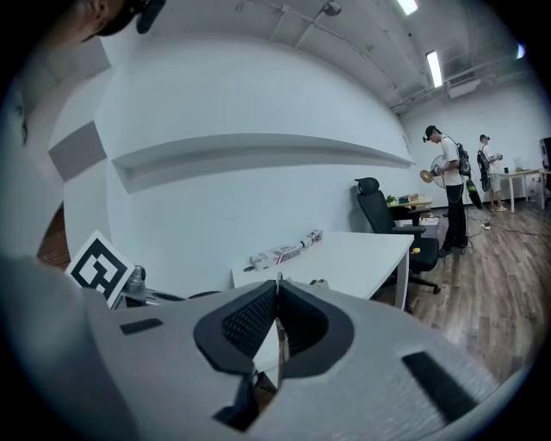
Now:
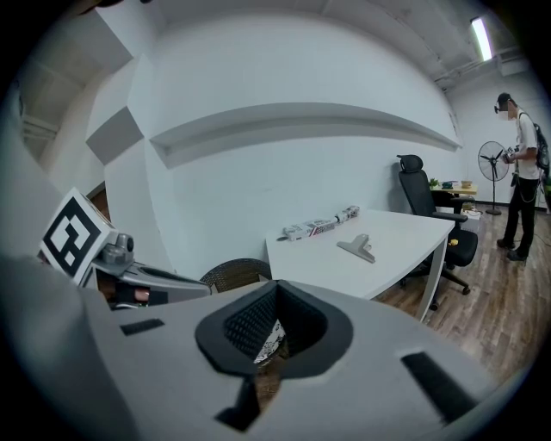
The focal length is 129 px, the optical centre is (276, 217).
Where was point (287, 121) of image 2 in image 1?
[252, 151]
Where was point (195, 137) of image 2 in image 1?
[160, 161]
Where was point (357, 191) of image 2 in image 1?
[320, 215]
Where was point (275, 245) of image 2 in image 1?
[241, 275]
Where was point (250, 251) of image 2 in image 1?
[215, 284]
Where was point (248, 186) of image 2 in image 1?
[212, 215]
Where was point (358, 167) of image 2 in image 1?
[319, 193]
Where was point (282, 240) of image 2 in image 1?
[249, 270]
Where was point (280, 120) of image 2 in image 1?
[245, 149]
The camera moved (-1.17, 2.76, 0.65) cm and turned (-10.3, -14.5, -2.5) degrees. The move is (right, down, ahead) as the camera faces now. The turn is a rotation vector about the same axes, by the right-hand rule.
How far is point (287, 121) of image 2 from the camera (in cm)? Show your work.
Same point in image 1: (252, 151)
Lens distortion: too large to triangulate
Depth ≈ 73.7 cm
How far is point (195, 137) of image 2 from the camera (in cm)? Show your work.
Same point in image 1: (160, 161)
Lens distortion: too large to triangulate
Depth ≈ 65.9 cm
